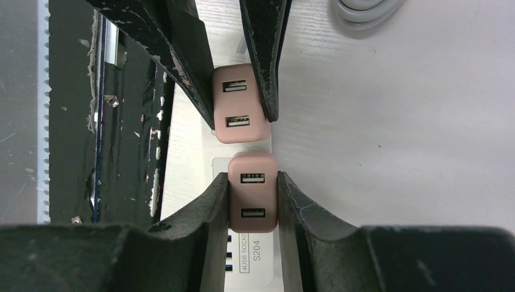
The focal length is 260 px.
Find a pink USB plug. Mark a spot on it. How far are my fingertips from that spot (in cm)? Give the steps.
Where the fingertips would meet: at (253, 176), depth: about 15.0 cm
Pink USB plug: at (252, 165), depth: about 13.4 cm
Ahead = object depth - fingertip depth = 13.4 - 15.0 = -1.6 cm
Right of the fingertips: about 0.0 cm
Down from the fingertips: about -0.7 cm
Total distance = sqrt(ahead^2 + right^2 + down^2) = sqrt((-1.6)^2 + 0.0^2 + (-0.7)^2) = 1.7 cm
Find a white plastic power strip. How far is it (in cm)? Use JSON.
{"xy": [251, 273], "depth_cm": 19.5}
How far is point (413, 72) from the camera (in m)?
0.189
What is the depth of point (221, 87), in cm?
13.1
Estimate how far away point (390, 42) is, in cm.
18.8
